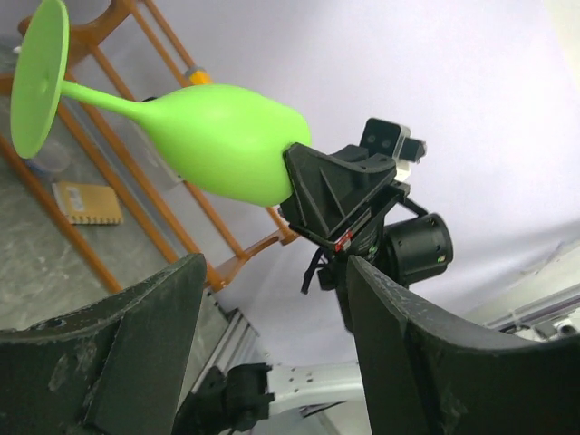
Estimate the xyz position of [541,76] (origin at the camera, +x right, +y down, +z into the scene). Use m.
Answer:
(0.485, -0.276, 0.675)

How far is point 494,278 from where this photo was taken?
80.7cm

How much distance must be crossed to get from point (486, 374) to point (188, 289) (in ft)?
0.34

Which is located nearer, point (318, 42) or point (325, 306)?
point (318, 42)

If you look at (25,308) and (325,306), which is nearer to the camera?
(25,308)

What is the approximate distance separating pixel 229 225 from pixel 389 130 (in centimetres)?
51.7

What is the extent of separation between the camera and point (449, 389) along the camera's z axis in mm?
60

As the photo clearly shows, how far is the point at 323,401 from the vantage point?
552 millimetres

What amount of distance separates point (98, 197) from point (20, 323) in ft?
0.88

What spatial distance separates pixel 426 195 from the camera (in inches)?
29.75

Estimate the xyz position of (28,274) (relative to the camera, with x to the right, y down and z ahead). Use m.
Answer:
(-0.360, 0.075, 0.485)

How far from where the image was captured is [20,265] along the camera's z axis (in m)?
0.48

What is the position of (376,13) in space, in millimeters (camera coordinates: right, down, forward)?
(164, -388, 659)

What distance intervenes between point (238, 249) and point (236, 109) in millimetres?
494

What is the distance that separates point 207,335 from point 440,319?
72.2 cm

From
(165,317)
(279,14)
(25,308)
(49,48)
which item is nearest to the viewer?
(165,317)

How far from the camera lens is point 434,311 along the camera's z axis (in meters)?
0.09

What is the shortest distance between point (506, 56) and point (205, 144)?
0.70m

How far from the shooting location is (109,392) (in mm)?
76

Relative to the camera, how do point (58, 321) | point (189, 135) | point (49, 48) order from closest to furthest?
point (58, 321) < point (49, 48) < point (189, 135)

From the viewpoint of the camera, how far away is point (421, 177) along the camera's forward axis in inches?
29.37

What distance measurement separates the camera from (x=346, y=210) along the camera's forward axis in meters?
0.29

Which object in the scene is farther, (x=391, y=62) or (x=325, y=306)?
(x=325, y=306)
